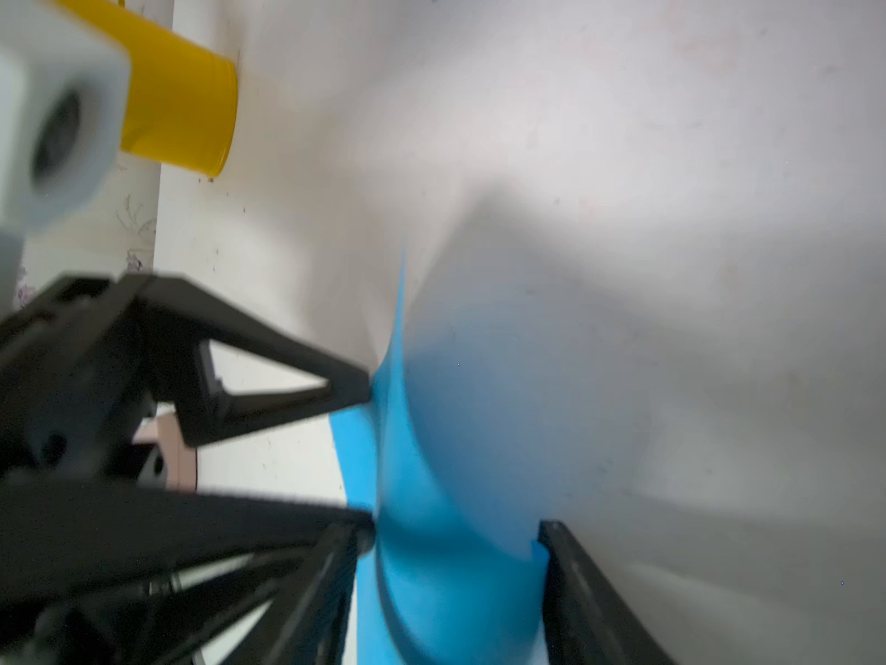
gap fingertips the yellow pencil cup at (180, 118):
13 inches
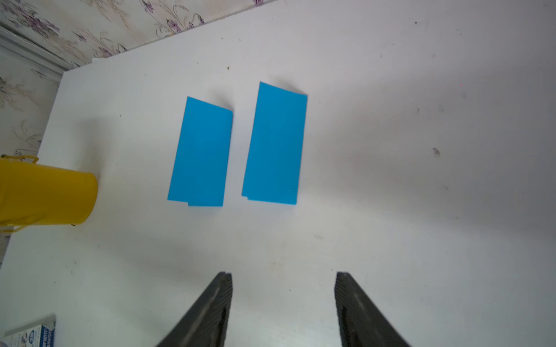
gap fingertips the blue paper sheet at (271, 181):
4 inches
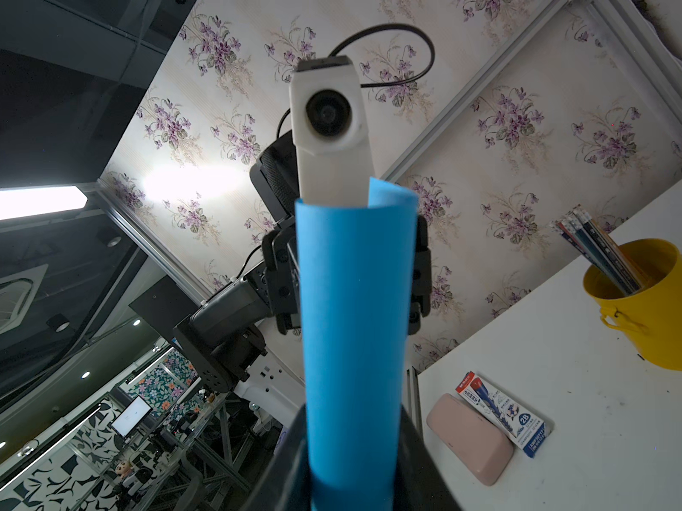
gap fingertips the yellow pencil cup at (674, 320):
16 inches
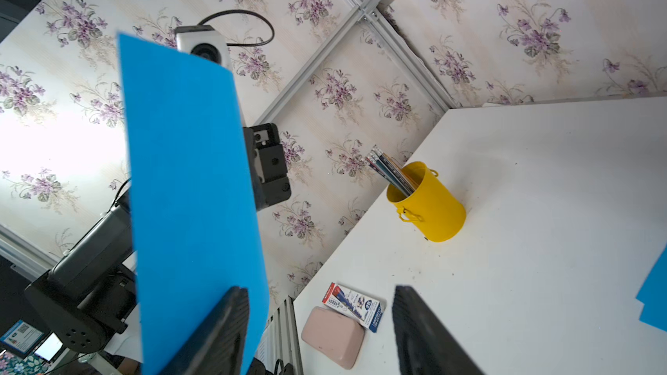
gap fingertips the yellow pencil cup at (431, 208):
17 inches
